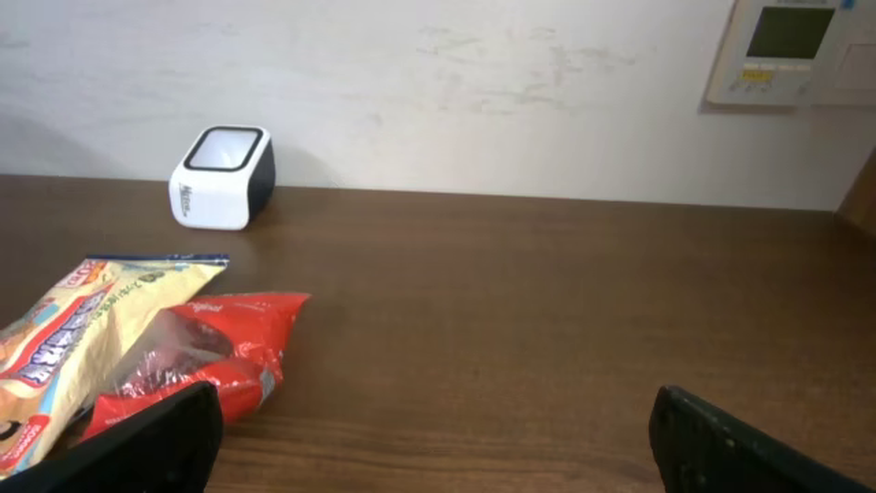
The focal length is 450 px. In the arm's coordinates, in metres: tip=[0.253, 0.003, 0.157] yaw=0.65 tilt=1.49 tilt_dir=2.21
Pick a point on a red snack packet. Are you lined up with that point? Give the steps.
Red snack packet: at (214, 340)
Going straight down, the gripper lands: below the image
Offset right in the image ≈ -0.145 m
Offset up in the image ≈ 0.162 m
Image right, in the arm's axes = (cos(yaw), sin(yaw)) = (cos(0.65), sin(0.65)) = (0.796, 0.605)
Image up, in the arm's axes = (-sin(yaw), cos(yaw)) = (-0.605, 0.796)
Move = offset right × image right + offset up × image up = -0.145 × (0.796, 0.605) + 0.162 × (-0.605, 0.796) = (-0.213, 0.041) m
Goal = tip + move = (0.253, 0.003) + (-0.213, 0.041) = (0.040, 0.044) m
Length of the move = √((-0.213)² + 0.041²) = 0.217 m
Lined up (within 0.02 m)? 0.217 ≥ 0.02, so no
